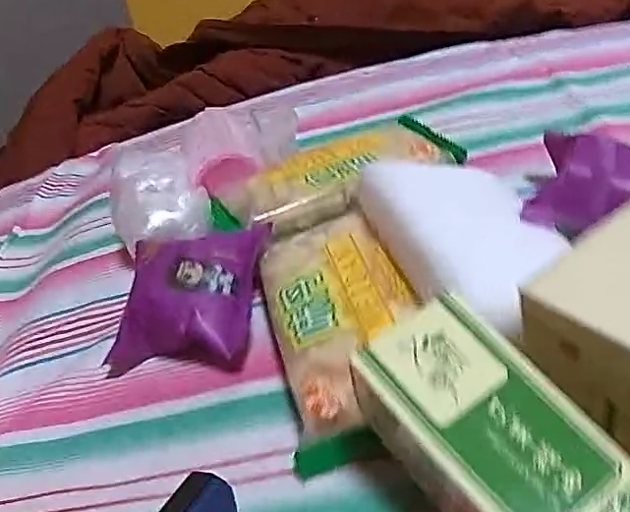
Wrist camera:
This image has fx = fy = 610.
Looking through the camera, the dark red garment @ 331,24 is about 49.8cm away.
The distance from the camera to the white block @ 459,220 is 18.8cm.
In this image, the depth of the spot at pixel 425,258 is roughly 18.0cm.
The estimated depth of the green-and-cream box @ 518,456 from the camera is 11.2cm.
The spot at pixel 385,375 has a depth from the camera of 13.0cm.
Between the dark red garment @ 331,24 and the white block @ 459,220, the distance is 36.5cm.
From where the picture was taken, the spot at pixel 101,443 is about 19.9cm away.
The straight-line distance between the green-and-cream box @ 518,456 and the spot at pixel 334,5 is 47.7cm.
